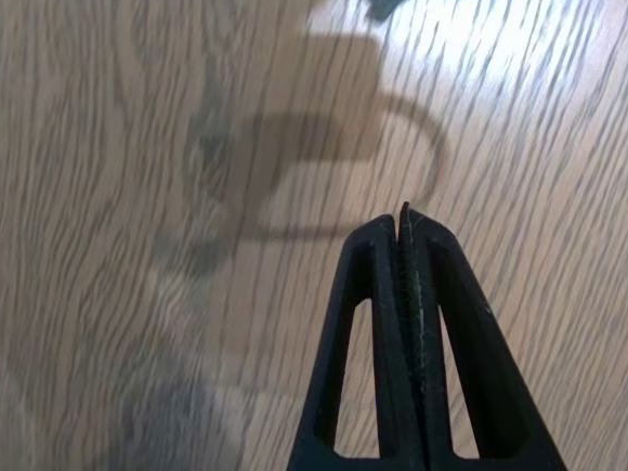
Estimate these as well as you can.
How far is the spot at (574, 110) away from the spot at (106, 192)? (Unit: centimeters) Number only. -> 23.2
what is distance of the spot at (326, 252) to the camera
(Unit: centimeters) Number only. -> 35.7
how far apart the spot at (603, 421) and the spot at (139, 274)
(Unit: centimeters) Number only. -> 27.4
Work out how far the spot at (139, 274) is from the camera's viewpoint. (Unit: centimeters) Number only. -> 36.4
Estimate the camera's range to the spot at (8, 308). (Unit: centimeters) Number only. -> 37.4
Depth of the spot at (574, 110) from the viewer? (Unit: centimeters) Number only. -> 32.9
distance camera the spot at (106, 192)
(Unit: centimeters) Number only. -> 35.0
